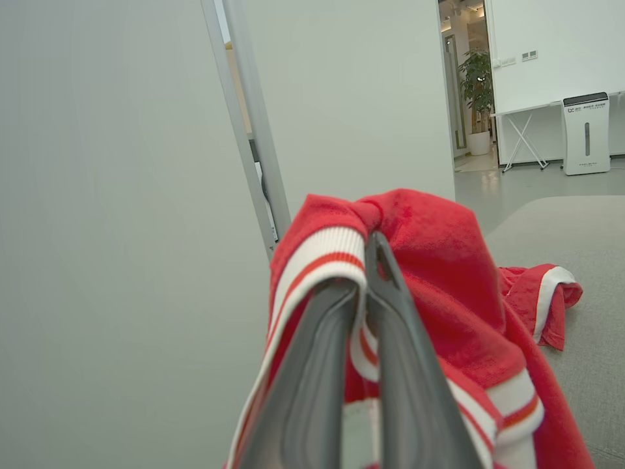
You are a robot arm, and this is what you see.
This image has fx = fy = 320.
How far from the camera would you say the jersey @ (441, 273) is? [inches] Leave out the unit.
3.9
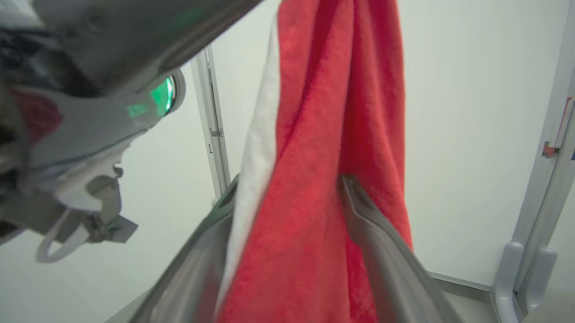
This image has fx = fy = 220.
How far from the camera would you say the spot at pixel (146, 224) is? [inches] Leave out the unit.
25.4
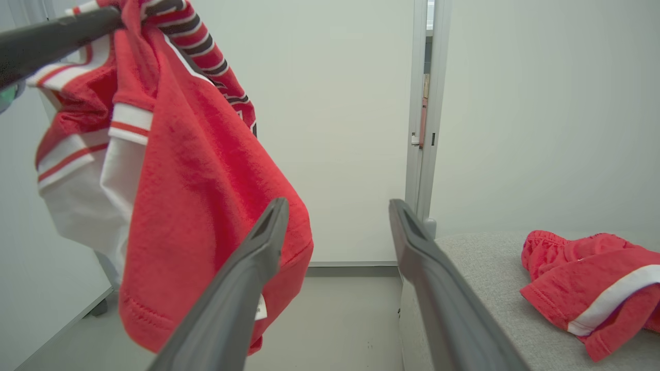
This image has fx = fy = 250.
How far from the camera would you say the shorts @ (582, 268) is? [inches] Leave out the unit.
10.3
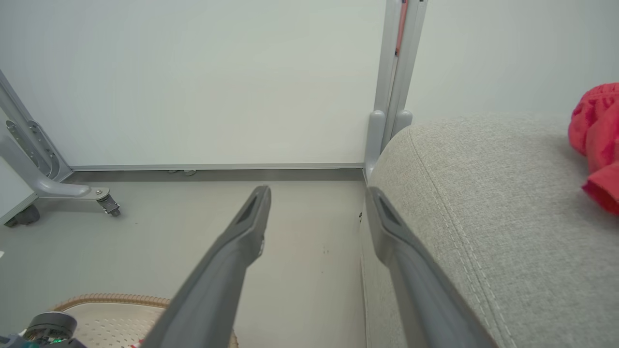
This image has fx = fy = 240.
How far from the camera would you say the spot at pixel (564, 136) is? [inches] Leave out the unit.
8.9
